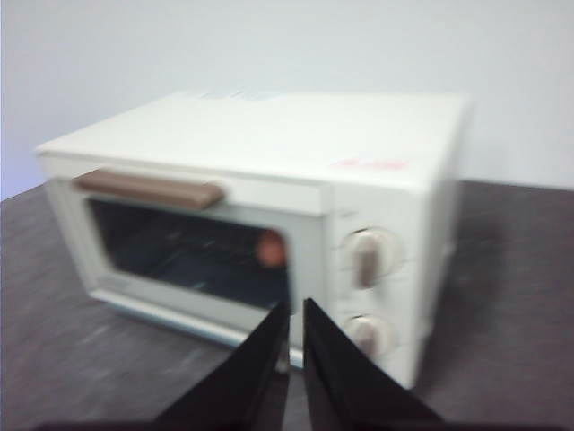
**how far away is the spot at 322,283 from the camera in this shot
In centimeters, please. No need to be exact.**
30

**What's the depth of the spot at 484,233 in this frame? In centimeters, please. No need to be exact.**
54

**Estimate the camera's range to the spot at 420,290. In centimeters, please. No need to be exact.**
27

**Tell me if the spot at 510,276 is farther away than the spot at 371,288.**
Yes

**which one closer to camera, the spot at 124,121 or the spot at 477,163?**
spot at 124,121

**Please determine how far apart the spot at 477,163 and the spot at 510,276 are. In centimeters, please. No need to be exact.**
26

